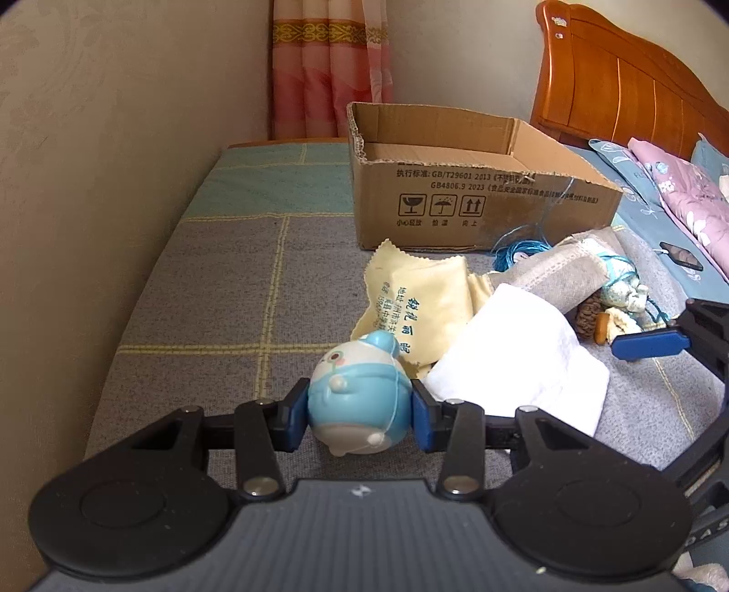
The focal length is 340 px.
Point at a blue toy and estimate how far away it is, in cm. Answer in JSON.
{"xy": [360, 389], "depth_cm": 11.8}
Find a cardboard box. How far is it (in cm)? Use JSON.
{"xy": [441, 177], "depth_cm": 22.3}
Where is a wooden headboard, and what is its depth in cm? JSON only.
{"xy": [608, 83], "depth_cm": 83.1}
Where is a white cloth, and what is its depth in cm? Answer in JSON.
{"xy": [517, 354], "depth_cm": 18.0}
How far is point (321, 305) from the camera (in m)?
0.227
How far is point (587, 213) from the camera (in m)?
0.249
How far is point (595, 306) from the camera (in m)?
0.187
